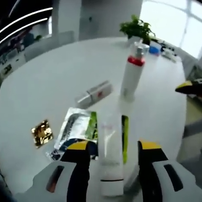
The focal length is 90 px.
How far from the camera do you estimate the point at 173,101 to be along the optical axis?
0.26 metres

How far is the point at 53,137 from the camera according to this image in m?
0.18

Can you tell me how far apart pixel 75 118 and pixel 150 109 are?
21.7cm

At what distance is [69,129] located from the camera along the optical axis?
0.20 m

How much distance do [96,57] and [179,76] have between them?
1.854 feet

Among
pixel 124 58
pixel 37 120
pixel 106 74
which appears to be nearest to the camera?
pixel 37 120

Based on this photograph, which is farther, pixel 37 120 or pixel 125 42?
pixel 125 42

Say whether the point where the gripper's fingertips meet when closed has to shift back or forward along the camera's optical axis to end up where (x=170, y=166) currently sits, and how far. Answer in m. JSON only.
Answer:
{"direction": "back", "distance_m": 0.083}

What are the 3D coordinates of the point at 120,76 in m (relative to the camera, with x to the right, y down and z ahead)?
(0.077, -0.103, 0.352)

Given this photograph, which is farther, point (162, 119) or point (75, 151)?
point (162, 119)

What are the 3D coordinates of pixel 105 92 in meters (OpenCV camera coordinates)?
(0.013, -0.024, 0.267)

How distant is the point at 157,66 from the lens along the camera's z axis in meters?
0.47

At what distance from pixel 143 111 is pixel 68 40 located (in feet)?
5.74

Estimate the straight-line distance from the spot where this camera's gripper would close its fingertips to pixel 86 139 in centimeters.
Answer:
7.9

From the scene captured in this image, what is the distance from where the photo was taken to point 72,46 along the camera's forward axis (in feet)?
2.36

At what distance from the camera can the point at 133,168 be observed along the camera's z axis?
0.14m

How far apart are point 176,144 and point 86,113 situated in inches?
10.43

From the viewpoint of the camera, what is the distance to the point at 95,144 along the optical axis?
174 mm

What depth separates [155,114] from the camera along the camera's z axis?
22.5 cm

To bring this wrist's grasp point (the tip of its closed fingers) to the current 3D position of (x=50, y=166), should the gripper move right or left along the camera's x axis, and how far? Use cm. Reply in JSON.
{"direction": "left", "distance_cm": 5.5}

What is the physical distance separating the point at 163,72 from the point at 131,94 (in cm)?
35.9

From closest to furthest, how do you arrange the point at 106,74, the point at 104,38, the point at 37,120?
1. the point at 37,120
2. the point at 106,74
3. the point at 104,38

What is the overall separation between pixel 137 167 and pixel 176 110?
23.9 cm

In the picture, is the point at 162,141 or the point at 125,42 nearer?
the point at 162,141

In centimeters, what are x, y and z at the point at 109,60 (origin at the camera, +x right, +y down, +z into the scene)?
(4.3, -22.1, 45.6)

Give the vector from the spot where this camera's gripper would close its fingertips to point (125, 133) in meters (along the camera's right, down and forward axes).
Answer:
(0.045, 0.021, 0.069)

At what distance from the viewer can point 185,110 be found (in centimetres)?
22.6
